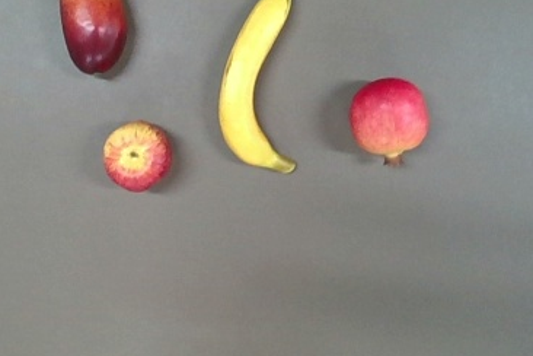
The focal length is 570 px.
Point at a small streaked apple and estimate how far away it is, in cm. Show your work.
Location: (137, 148)
Endpoints: (112, 179), (162, 129)
Size in pixels = √((162 - 112)² + (179 - 129)²) = 71 px
Physical size ≈ 7.3 cm
Distance = focal length × physical size / size in pixels = 570 × 7.3 / 71 = 58.6 cm
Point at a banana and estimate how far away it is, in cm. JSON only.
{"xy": [241, 130], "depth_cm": 58.5}
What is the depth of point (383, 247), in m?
0.626
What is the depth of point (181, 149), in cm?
63.2
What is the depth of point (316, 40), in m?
0.602
